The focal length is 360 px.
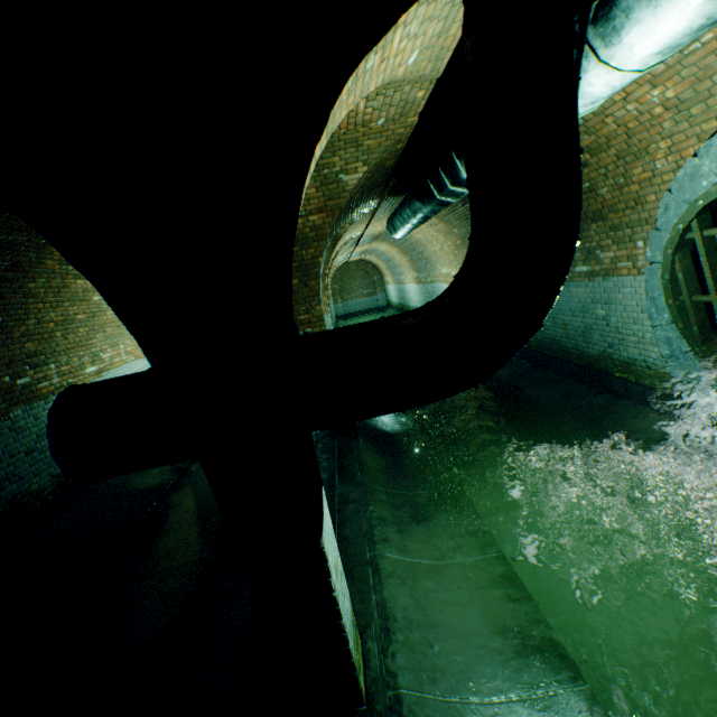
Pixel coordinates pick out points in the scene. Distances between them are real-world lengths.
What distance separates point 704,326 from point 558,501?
2598 mm

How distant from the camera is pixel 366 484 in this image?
4.81 metres

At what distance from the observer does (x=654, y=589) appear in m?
3.12

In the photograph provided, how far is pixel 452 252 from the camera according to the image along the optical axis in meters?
11.9

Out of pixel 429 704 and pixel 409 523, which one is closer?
pixel 429 704

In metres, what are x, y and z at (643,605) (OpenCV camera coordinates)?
(2.40, 2.08, 3.02)

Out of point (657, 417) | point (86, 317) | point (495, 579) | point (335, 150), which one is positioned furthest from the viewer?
point (86, 317)

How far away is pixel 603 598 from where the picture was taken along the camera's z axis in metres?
3.14

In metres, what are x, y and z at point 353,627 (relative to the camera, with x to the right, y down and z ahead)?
(-0.03, 1.73, 2.30)

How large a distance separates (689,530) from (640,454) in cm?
134

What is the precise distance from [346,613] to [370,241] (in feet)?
52.2

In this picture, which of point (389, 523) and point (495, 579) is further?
point (389, 523)

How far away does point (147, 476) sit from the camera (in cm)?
732

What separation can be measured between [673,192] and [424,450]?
15.1 ft

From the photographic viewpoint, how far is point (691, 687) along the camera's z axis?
7.99ft

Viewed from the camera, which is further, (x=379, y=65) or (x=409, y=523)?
(x=409, y=523)

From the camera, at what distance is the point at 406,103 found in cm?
392

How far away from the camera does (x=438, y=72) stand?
336 centimetres

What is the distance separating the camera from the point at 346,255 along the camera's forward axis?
875 inches

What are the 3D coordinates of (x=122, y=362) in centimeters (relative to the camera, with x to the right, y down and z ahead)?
(-565, 9, 859)

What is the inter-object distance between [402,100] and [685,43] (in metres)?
2.66

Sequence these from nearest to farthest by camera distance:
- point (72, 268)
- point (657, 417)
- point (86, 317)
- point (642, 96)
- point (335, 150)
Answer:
point (642, 96) → point (335, 150) → point (657, 417) → point (72, 268) → point (86, 317)

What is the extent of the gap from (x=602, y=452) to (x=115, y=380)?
5.71m
